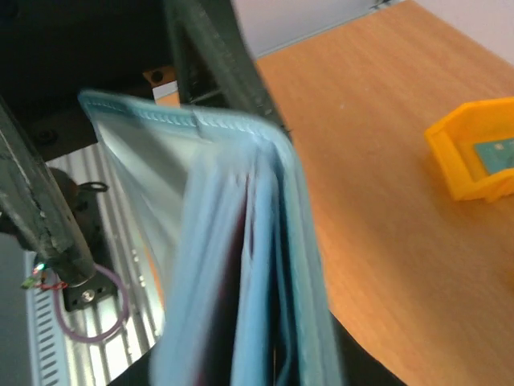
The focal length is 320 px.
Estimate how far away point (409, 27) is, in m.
0.645
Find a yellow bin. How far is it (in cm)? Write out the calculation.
Pixel: (471, 141)
Opposite edges: (469, 103), (469, 199)
Apparent span = 199 - 103 = 96 px
Real span ≈ 13.1 cm
Distance from the camera = focal length · real span / apparent span = 320 · 13.1 / 96 = 43.7 cm
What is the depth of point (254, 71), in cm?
8.7
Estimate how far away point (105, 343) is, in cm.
39.5
